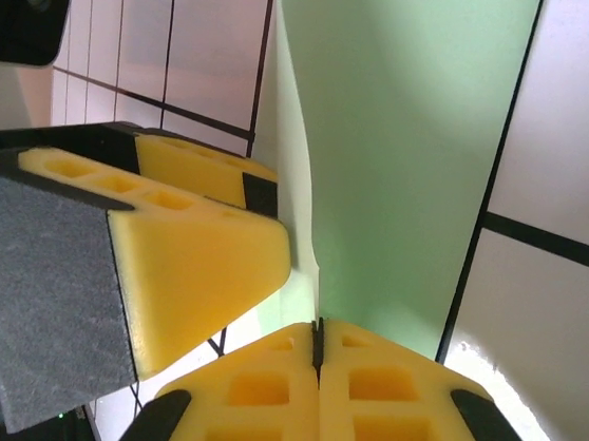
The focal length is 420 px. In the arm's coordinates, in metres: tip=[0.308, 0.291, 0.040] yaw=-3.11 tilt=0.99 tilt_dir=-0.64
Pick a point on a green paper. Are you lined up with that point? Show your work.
Green paper: pixel (407, 40)
Spot straight below the gripper: (401, 324)
Gap right in the picture ≈ 0.008 m
Gap up in the picture ≈ 0.075 m
Picture right, in the arm's axes = (cos(yaw), sin(yaw)) = (cos(-3.11), sin(-3.11)) = (-1.000, -0.032)
Picture up, in the arm's axes = (-sin(yaw), cos(yaw)) = (0.032, -1.000)
Move = gap right * picture right + gap up * picture up = 0.008 * (-1.000, -0.032) + 0.075 * (0.032, -1.000) = (-0.006, -0.075) m
Target = tip + move = (0.308, 0.291) + (-0.006, -0.075) = (0.302, 0.216) m
Distance to move = sqrt((-0.006)^2 + (-0.075)^2) = 0.075 m
Lined up (within 0.02 m)? 0.075 >= 0.02, so no
